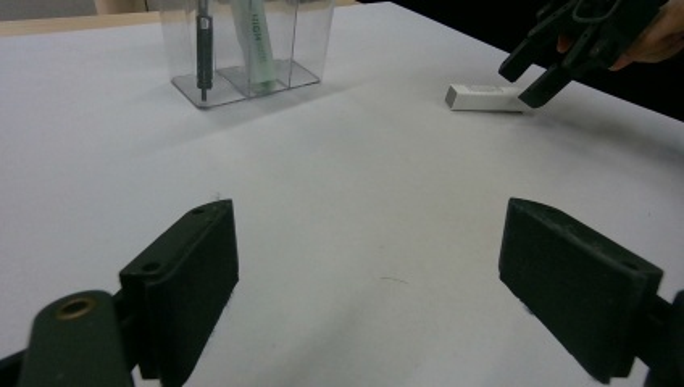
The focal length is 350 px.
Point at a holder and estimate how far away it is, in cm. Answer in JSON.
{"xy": [246, 45], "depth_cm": 26.1}
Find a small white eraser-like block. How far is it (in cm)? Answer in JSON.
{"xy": [468, 97], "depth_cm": 33.8}
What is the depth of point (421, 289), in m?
0.185
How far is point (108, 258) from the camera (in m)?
0.165
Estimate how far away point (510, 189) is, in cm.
26.7
